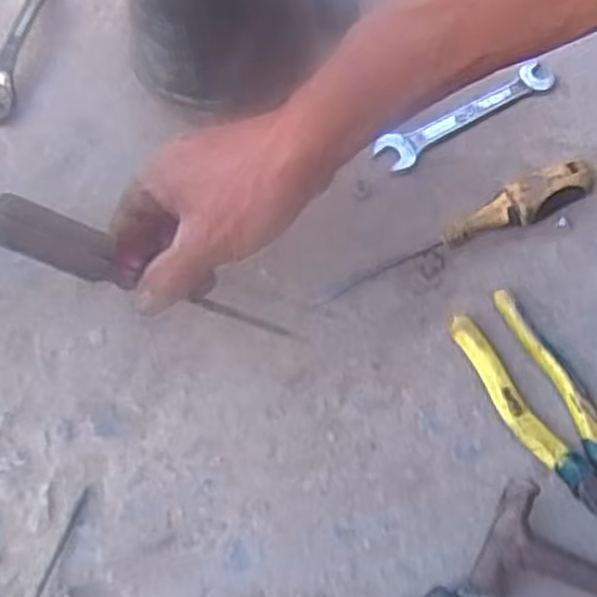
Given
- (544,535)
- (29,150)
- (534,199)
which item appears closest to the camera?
(544,535)

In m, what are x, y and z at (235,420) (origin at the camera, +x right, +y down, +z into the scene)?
(-0.038, 0.075, 0.564)

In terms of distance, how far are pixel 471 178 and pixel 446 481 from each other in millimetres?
213

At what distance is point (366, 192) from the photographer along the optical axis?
0.607m

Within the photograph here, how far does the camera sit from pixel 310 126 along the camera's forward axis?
41.8cm

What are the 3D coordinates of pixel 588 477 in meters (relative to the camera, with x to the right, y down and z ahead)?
(0.179, 0.110, 0.526)

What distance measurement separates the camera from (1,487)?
56.2 cm

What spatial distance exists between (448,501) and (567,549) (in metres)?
0.076

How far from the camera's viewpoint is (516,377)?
0.547 metres

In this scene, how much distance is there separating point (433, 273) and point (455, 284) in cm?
1.7

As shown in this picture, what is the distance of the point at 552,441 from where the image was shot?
527 mm

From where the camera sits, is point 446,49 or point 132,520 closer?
point 446,49

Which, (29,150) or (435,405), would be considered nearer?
(435,405)

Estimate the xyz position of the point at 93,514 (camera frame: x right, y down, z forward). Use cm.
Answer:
(-11.9, 12.5, 55.2)

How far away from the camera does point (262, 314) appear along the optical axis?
579 mm

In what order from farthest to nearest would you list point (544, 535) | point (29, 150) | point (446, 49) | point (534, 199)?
1. point (29, 150)
2. point (534, 199)
3. point (544, 535)
4. point (446, 49)

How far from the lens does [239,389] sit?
0.570 m

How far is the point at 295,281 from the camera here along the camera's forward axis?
58.3cm

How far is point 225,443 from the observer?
0.560m

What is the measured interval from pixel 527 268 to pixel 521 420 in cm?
11.0

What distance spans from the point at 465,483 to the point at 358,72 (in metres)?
0.275

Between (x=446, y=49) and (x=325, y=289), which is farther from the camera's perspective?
(x=325, y=289)

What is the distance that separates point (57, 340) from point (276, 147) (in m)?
0.238
